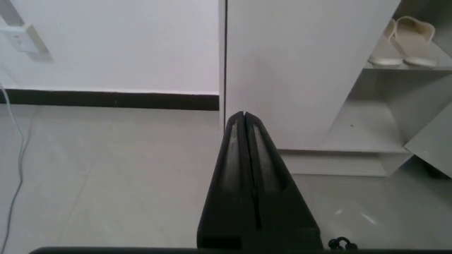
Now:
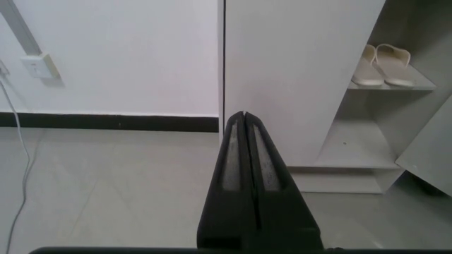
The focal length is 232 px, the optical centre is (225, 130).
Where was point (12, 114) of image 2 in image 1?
[0, 90]
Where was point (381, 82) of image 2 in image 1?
[400, 62]
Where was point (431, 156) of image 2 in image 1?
[445, 143]
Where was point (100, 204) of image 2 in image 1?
[98, 185]
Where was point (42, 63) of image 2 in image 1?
[26, 35]
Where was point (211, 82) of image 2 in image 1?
[211, 57]
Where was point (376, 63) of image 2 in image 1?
[395, 38]
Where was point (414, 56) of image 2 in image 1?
[438, 32]
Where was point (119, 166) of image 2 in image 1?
[116, 146]
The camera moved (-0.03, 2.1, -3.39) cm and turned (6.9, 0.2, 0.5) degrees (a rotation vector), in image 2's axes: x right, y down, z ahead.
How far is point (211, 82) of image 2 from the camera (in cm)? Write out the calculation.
In image 1: (211, 57)
Lens distortion: small
Corrected for the turn = (211, 57) rotated by (-6.9, -0.2, -0.5) degrees = (210, 87)
Shift in y = 87 - 82 = 5 px, too small to triangulate
Depth by eye ≈ 69.7 cm
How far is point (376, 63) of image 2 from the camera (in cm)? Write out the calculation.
In image 1: (395, 38)
Lens distortion: small
Corrected for the turn = (395, 38) rotated by (-6.9, -0.2, -0.5) degrees = (386, 68)
Shift in x = 386 - 376 = 10 px
Pixels from centre = 386 - 225 = 161 px
Depth = (focal length · move right - pixels from centre · move ahead) / shift = (232 · (-0.03) - 161 · (-3.39)) / 10 = (-6.96 - (-545.79)) / 10 = 538.83 / 10 = 53.9 cm
